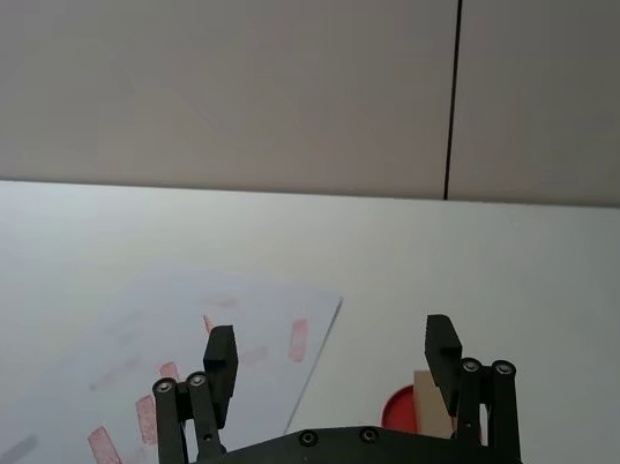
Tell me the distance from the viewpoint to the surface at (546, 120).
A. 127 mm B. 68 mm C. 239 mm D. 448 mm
D
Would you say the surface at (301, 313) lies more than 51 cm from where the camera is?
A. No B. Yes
A
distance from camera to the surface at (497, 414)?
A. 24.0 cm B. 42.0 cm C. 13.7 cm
C
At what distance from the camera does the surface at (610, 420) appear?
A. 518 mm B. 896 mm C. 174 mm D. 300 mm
D
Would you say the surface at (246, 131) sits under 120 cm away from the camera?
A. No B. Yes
B
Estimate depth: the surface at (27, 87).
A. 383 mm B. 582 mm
B
